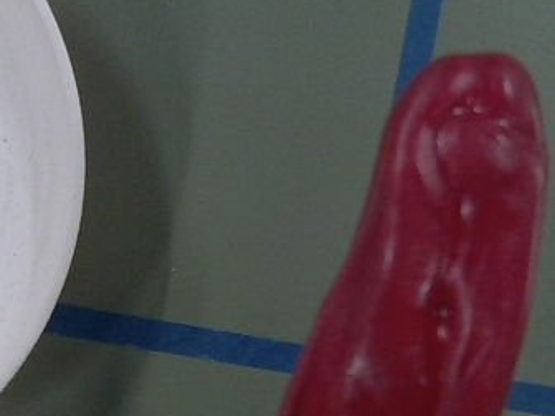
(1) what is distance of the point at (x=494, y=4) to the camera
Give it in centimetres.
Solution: approx. 24.8 cm
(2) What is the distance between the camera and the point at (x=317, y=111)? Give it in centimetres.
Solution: approx. 24.4 cm
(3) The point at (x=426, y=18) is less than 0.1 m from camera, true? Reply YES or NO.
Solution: NO
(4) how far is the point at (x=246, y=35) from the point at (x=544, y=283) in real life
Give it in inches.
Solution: approx. 4.9 in
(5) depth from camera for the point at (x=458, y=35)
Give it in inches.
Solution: approx. 9.7 in
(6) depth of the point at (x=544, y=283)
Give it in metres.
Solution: approx. 0.245 m
